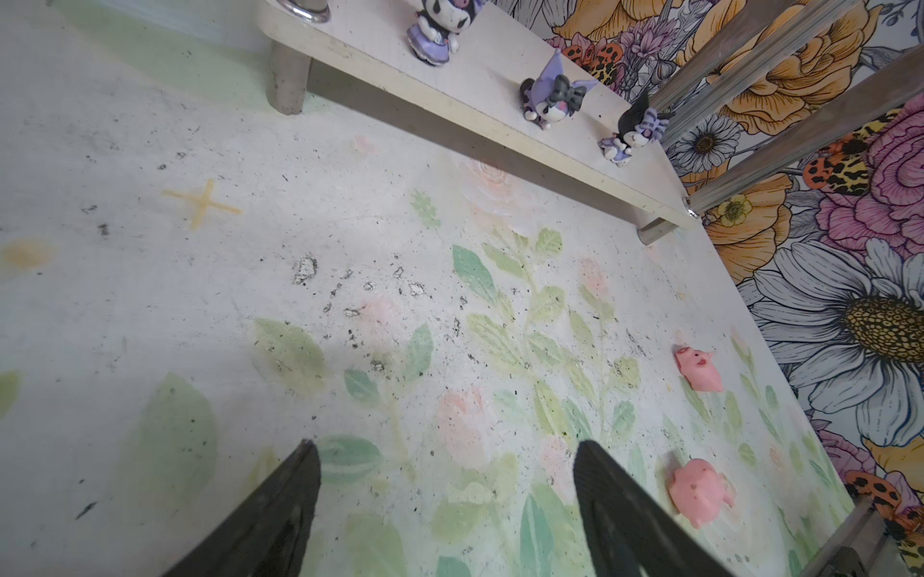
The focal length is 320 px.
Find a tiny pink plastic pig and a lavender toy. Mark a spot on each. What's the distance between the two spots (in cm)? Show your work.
Tiny pink plastic pig: pixel (698, 489), depth ≈ 24.9 cm
Lavender toy: pixel (553, 97), depth ≈ 24.0 cm
Offset across the image ≈ 30.0 cm
Depth offset = 24.9 - 24.0 = 0.9 cm
Straight-line distance = sqrt(offset across the image^2 + depth offset^2) = sqrt(30.0^2 + 0.9^2) = 30.0 cm
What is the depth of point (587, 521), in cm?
8.8
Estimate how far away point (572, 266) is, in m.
0.334
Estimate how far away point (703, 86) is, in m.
0.732
